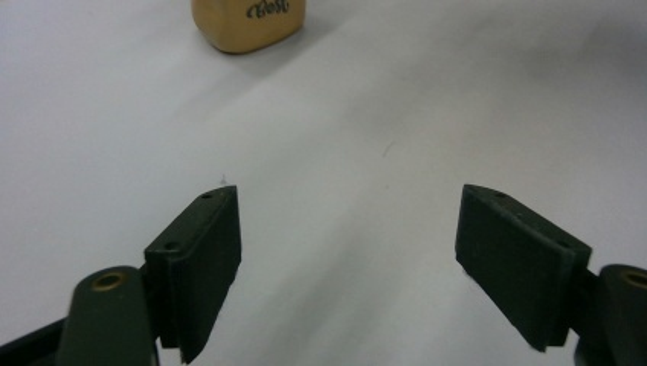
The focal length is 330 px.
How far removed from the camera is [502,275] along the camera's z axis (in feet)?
0.270

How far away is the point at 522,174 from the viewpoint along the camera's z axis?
0.624 ft

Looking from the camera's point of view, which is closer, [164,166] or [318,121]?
[164,166]

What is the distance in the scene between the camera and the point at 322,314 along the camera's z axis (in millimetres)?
147

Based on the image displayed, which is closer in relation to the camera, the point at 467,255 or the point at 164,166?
the point at 467,255

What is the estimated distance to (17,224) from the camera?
0.556ft

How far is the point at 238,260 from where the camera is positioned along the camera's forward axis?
10.2 cm

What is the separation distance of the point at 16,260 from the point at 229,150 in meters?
0.116

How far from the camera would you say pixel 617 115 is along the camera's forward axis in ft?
0.713

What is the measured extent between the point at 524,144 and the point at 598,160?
0.141 feet

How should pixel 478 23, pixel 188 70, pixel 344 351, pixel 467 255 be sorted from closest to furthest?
pixel 467 255
pixel 344 351
pixel 188 70
pixel 478 23

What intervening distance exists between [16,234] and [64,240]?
26 mm

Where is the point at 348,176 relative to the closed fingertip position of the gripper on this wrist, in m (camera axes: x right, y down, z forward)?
(0.004, -0.010, 0.076)

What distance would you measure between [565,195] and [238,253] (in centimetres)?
18.1

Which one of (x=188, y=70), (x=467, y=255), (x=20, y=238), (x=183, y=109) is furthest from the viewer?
(x=188, y=70)

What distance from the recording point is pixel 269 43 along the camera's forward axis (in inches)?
9.56

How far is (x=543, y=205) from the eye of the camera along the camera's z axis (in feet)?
0.589

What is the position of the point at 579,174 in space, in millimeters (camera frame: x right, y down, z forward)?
(150, -5, 191)

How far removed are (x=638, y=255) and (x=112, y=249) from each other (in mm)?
263

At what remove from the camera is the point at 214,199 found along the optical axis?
91 mm

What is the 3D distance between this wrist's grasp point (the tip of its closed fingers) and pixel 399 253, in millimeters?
65

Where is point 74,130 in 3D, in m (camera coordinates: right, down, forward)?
(-0.155, -0.033, 0.204)

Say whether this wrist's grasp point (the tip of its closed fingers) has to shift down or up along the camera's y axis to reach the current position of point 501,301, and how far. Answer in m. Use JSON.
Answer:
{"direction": "down", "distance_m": 0.024}

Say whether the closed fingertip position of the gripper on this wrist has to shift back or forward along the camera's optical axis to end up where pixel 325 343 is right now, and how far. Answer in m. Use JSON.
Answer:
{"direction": "forward", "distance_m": 0.029}

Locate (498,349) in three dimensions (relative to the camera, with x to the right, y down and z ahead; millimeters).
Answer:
(76, 72, 141)

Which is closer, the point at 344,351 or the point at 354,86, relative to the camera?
the point at 344,351

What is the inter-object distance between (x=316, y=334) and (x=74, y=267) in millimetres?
121
